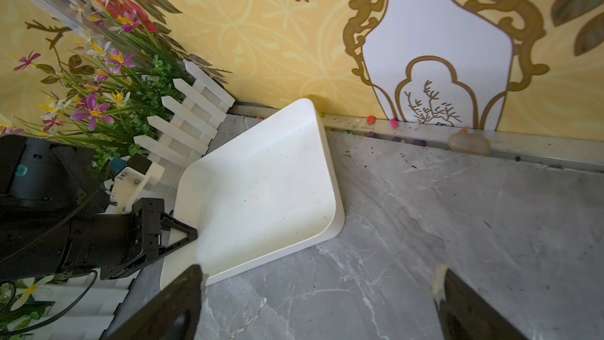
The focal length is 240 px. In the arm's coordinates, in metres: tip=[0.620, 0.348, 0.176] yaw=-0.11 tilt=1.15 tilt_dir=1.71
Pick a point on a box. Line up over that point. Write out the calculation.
Box: at (260, 193)
Spot straight below the gripper: (403, 305)
Error right in the picture ≈ -0.178 m
Error up in the picture ≈ 0.135 m
Picture right, in the arm's axes = (cos(yaw), sin(yaw)) = (cos(-0.11), sin(-0.11)) = (0.994, -0.110)
Picture up, in the arm's axes = (-sin(yaw), cos(yaw)) = (0.110, 0.994)
Move = error right × picture right + error up × picture up = -0.178 × (0.994, -0.110) + 0.135 × (0.110, 0.994) = (-0.162, 0.154) m
Target = tip + move = (0.620, 0.348) + (-0.162, 0.154) = (0.458, 0.502) m
Length of the move = √((-0.162)² + 0.154²) = 0.224 m
Lined up before the move (within 0.02 m)? 0.224 ≥ 0.02, so no
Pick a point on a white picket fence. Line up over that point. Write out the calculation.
White picket fence: at (187, 119)
Spot straight below the gripper: (403, 305)
Error right in the picture ≈ -0.317 m
Error up in the picture ≈ 0.274 m
Picture right, in the arm's axes = (cos(yaw), sin(yaw)) = (cos(-0.11), sin(-0.11)) = (0.994, -0.110)
Picture up, in the arm's axes = (-sin(yaw), cos(yaw)) = (0.110, 0.994)
Move = error right × picture right + error up × picture up = -0.317 × (0.994, -0.110) + 0.274 × (0.110, 0.994) = (-0.285, 0.307) m
Target = tip + move = (0.620, 0.348) + (-0.285, 0.307) = (0.335, 0.655) m
Length of the move = √((-0.285)² + 0.307²) = 0.419 m
Lined up before the move (within 0.02 m)? 0.419 ≥ 0.02, so no
